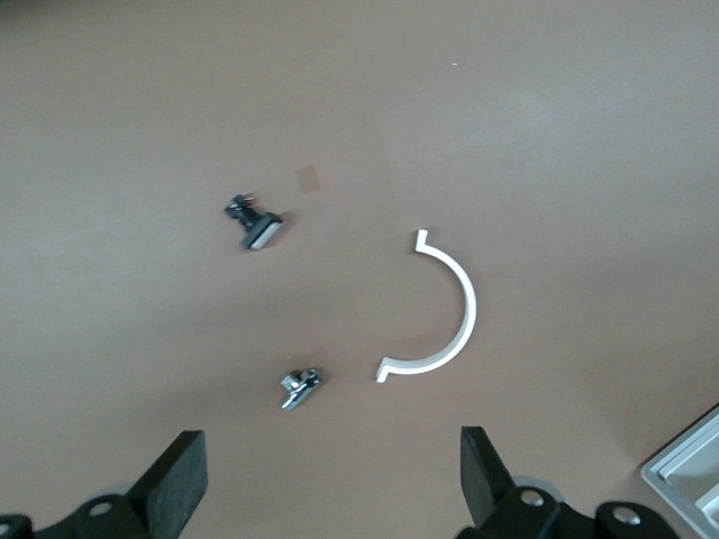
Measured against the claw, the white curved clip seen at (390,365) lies right.
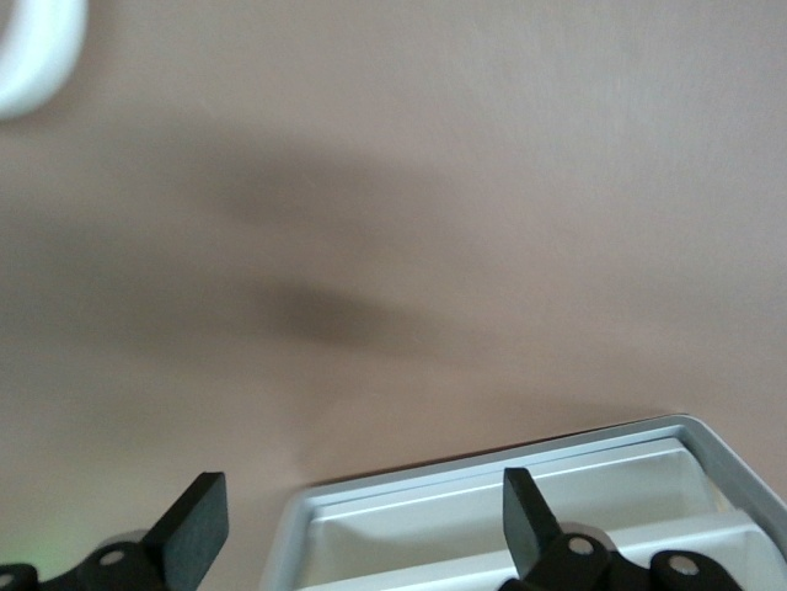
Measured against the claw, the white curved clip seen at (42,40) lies left.
